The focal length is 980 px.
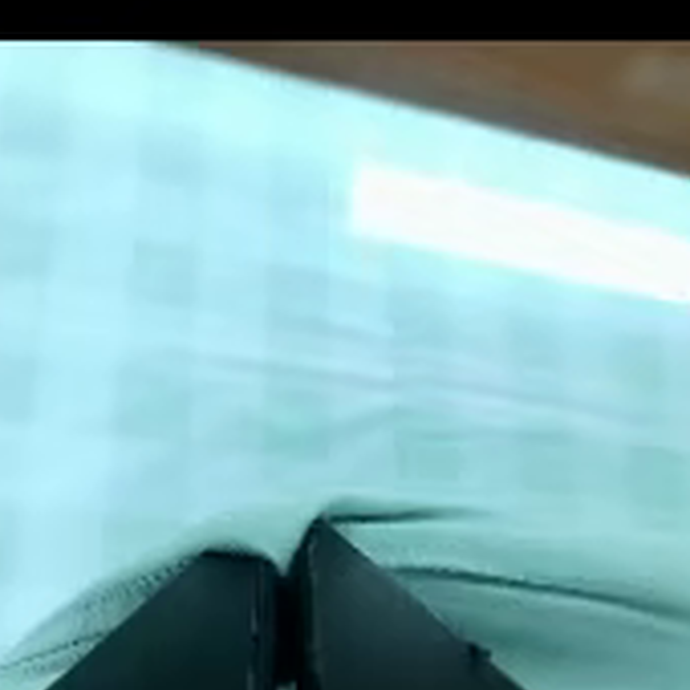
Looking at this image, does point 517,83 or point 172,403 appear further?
point 517,83

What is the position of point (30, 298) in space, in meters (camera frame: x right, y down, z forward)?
(-0.156, -0.023, 0.480)

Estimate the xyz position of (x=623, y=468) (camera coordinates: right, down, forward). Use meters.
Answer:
(0.164, 0.073, 0.581)

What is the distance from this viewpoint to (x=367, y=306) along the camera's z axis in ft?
1.841

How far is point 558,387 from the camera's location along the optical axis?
1.929 feet

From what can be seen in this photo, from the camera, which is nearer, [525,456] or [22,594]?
[22,594]

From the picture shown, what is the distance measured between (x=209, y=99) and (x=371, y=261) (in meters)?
0.132

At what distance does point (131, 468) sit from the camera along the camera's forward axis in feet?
1.544

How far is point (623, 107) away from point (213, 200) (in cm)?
29.6

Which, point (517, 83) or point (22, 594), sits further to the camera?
point (517, 83)

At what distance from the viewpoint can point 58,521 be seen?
0.444 m

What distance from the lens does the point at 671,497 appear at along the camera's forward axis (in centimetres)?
58.5

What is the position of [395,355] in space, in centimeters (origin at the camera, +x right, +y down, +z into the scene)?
(2.9, 0.6, 55.4)

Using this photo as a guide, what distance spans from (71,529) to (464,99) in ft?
1.222

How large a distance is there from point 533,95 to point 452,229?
0.121 meters

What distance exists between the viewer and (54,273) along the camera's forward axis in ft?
1.606

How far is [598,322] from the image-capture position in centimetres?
62.1

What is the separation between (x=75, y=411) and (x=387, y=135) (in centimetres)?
26.4

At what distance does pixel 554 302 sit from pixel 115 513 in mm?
305

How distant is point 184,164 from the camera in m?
0.545

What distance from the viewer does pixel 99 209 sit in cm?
51.3
